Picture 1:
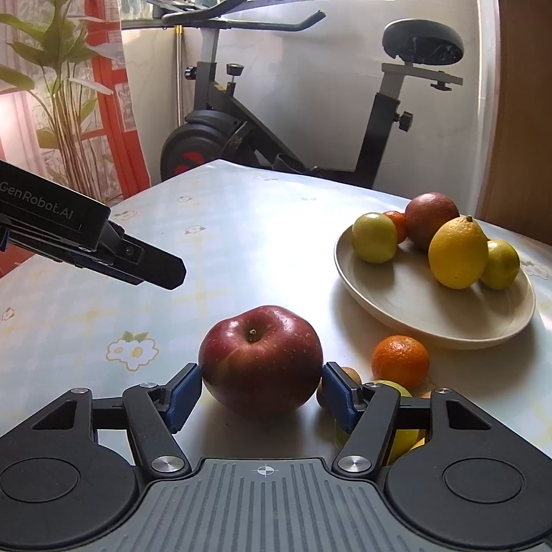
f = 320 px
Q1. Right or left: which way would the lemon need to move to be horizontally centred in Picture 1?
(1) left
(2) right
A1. 1

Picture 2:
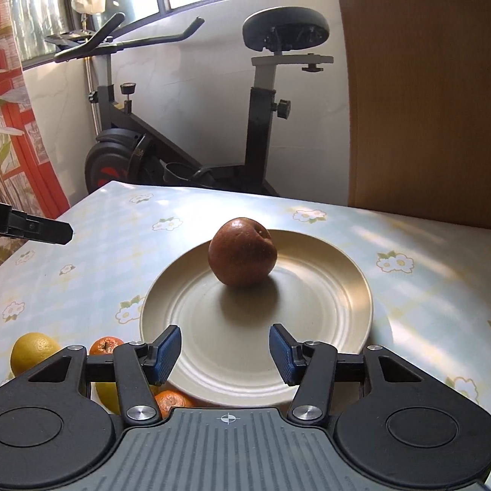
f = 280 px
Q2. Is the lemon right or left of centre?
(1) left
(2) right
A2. 1

